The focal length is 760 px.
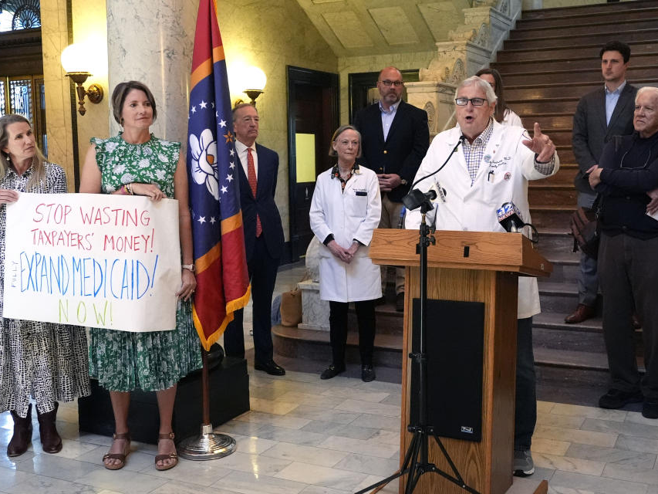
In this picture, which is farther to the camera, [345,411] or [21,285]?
[345,411]

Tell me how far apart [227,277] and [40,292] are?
2.84 feet

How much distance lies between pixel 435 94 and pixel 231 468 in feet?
12.7

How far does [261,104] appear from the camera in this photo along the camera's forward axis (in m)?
9.62

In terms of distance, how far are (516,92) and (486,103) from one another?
534 cm

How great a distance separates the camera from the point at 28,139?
371 cm

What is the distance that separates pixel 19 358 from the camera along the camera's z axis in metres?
3.73

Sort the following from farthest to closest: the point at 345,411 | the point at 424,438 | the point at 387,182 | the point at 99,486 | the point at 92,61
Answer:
the point at 92,61
the point at 387,182
the point at 345,411
the point at 99,486
the point at 424,438

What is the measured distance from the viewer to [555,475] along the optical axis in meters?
3.50

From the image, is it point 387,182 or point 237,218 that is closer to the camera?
point 237,218

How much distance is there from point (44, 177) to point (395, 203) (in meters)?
2.54

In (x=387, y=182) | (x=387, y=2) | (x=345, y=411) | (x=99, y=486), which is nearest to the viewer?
(x=99, y=486)

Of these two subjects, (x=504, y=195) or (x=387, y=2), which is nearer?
(x=504, y=195)

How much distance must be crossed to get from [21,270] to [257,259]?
5.81ft

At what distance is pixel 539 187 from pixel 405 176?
1781 mm

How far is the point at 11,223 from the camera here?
357 cm

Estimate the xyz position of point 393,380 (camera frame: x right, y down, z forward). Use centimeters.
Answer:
(43, 90, 513)

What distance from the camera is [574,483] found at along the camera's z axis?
3.41m

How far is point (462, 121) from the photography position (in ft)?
10.2

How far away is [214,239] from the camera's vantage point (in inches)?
144

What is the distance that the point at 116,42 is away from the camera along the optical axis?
13.2ft

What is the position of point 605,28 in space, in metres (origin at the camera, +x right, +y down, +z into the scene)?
(3.17, -2.50, 8.78)

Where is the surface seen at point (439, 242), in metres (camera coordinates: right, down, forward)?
(0.40, -0.02, 2.76)
